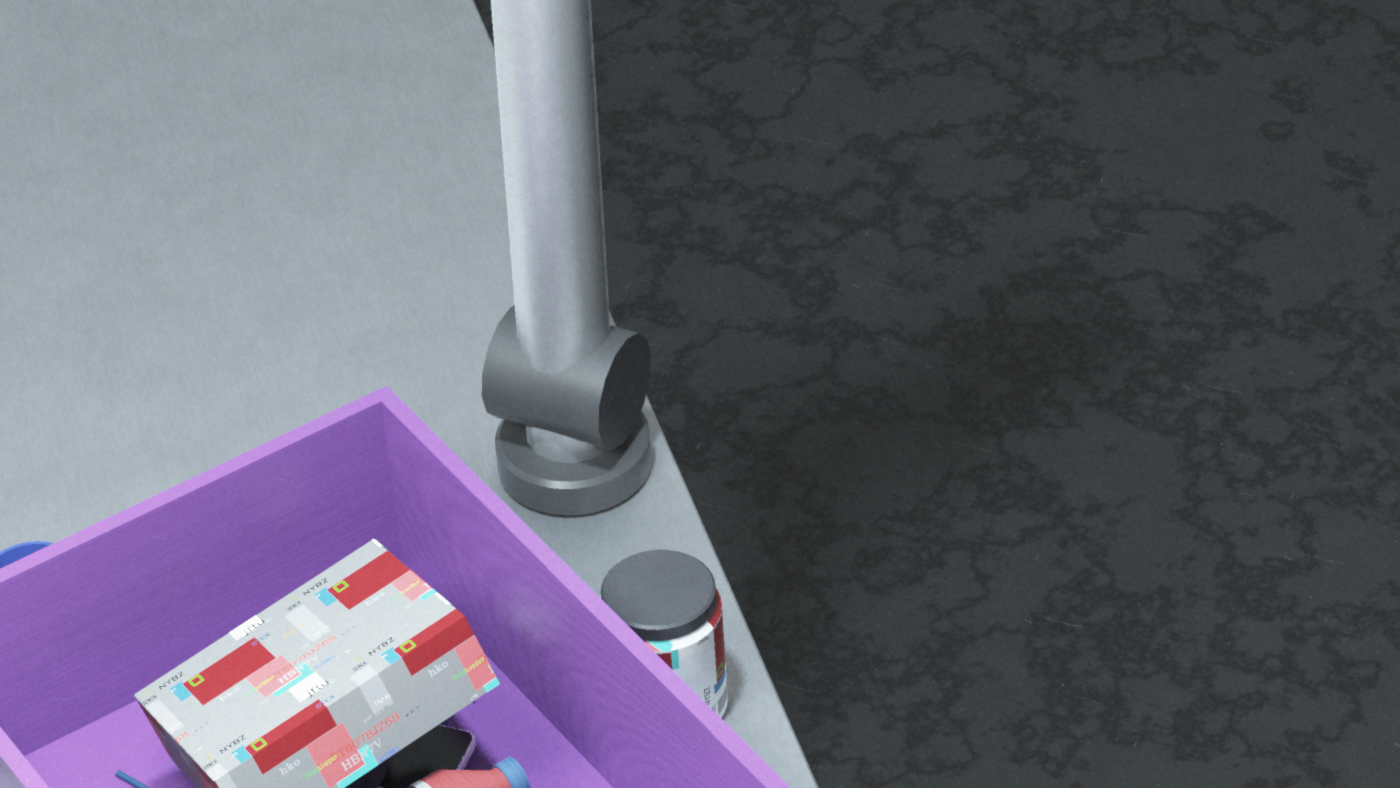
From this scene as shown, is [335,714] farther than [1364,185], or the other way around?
[1364,185]

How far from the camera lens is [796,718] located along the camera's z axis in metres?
4.16

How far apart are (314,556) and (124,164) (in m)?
0.59

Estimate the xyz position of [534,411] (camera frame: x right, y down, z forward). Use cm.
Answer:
(-12.4, 1.3, 312.3)

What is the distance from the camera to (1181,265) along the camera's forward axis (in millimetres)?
4657

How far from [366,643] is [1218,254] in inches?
80.27

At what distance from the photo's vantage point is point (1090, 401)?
449.3 cm

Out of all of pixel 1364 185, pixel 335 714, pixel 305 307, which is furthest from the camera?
pixel 1364 185

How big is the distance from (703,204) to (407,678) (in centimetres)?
203.4

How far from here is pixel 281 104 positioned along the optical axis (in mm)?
3579

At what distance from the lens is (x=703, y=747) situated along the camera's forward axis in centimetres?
277.8

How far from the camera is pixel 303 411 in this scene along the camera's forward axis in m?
3.28

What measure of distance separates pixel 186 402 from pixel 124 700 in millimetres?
337

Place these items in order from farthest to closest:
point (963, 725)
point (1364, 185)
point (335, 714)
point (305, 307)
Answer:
point (1364, 185) → point (963, 725) → point (305, 307) → point (335, 714)

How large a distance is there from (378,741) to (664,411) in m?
1.74

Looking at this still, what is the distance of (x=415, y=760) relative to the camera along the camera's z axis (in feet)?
9.72

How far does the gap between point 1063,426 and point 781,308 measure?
36.7 cm

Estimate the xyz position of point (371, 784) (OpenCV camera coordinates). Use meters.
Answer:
(-0.231, 0.274, 2.934)

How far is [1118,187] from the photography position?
476.7cm

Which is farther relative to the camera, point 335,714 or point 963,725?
point 963,725

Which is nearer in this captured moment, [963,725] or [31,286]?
[31,286]

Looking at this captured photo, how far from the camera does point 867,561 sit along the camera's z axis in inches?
170.16

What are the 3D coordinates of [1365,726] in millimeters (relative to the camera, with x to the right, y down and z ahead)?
(655, 327, 4111)
